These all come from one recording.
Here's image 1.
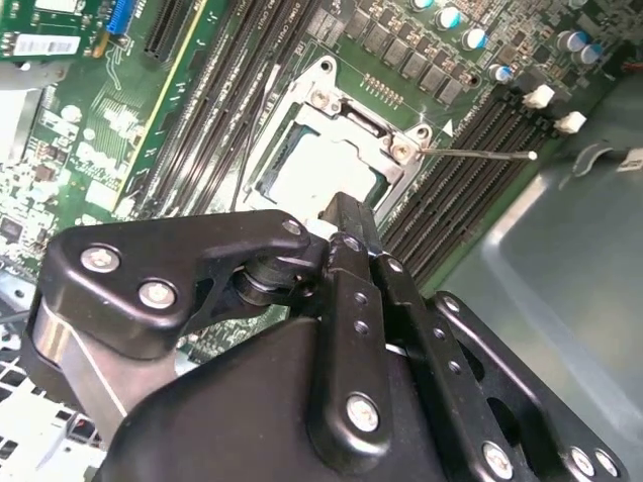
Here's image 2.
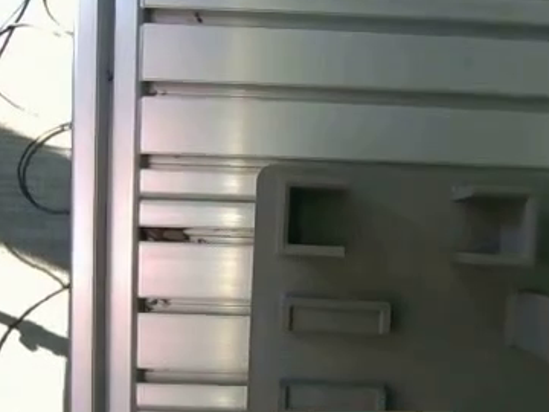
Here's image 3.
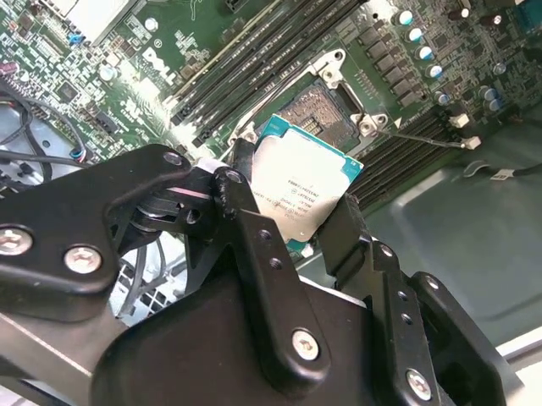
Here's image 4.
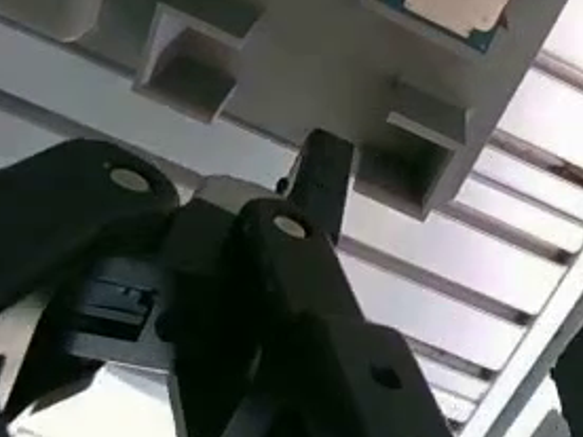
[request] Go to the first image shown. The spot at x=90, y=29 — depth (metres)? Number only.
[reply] 0.156
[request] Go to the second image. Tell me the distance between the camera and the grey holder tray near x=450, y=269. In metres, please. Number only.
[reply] 0.322
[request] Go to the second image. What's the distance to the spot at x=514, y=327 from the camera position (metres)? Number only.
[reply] 0.311
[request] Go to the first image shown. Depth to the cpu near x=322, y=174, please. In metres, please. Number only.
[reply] 0.199
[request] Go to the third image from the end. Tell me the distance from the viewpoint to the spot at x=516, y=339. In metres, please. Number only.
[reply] 0.308
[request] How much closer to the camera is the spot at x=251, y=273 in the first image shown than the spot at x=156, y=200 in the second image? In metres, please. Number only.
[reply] 0.233
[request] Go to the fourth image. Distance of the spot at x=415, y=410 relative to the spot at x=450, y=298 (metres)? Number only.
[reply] 0.332
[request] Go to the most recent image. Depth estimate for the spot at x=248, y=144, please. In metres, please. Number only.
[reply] 0.388
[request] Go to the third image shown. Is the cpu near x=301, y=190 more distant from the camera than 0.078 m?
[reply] Yes.
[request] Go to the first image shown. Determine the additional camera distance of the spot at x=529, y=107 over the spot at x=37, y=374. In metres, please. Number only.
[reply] 0.109
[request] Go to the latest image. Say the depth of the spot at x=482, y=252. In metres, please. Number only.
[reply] 0.391
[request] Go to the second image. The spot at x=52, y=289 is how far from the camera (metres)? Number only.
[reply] 1.172
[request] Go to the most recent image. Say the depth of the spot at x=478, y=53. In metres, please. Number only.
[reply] 0.331
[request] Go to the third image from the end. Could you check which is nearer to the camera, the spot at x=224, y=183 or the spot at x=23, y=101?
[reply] spot at x=224, y=183
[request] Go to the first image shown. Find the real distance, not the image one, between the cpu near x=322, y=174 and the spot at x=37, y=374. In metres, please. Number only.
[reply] 0.148
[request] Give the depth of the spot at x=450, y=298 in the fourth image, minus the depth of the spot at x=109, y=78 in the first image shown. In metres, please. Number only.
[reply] 0.220
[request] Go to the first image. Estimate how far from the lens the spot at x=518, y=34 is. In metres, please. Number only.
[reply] 0.179
